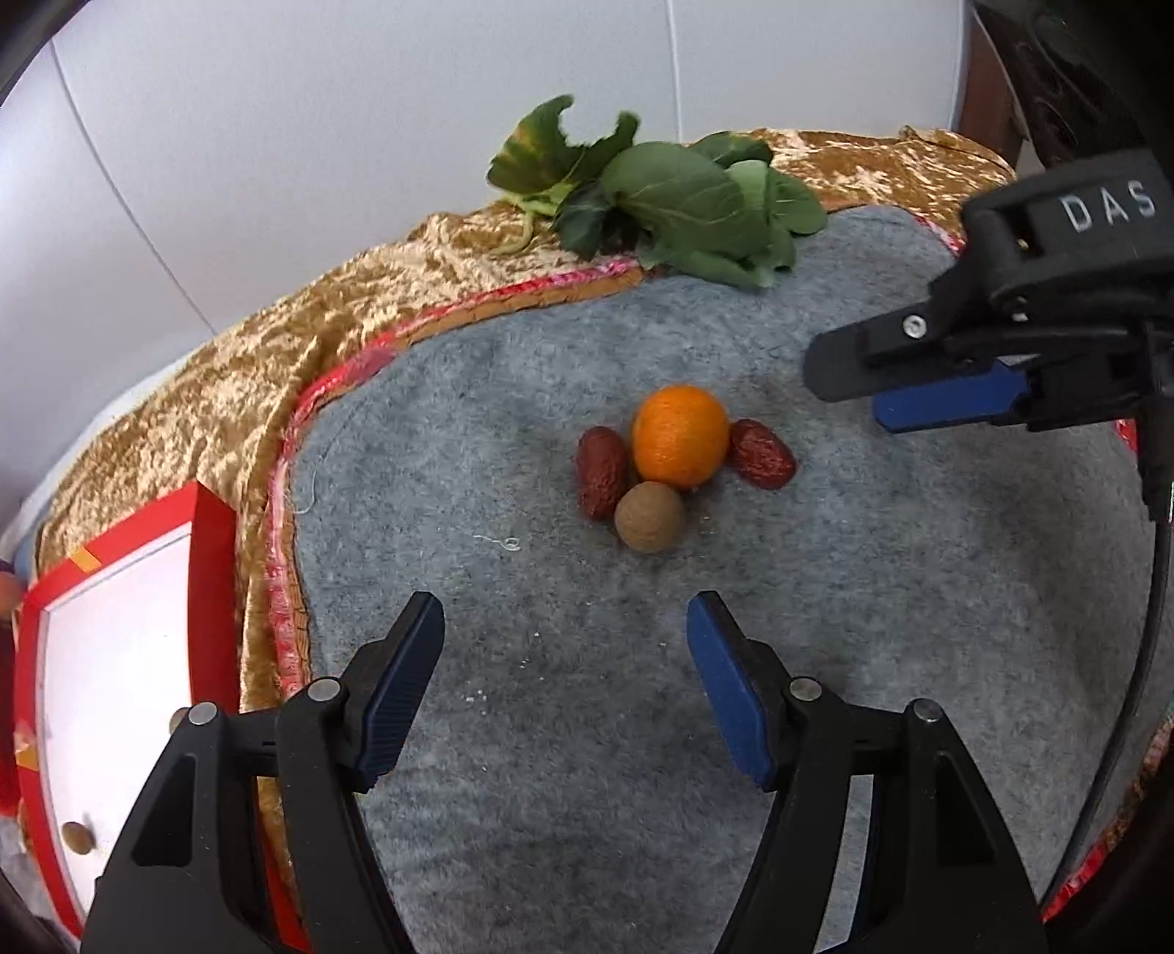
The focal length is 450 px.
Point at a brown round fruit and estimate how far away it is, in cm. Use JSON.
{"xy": [650, 516], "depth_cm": 13.3}
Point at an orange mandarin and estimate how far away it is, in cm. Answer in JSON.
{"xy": [681, 435], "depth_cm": 13.5}
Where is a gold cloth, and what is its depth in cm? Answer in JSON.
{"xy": [243, 368], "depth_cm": 21.9}
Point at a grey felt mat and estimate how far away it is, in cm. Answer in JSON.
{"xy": [844, 602], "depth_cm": 11.8}
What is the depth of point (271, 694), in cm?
12.5
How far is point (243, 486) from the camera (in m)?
0.18
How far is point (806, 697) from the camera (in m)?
0.07
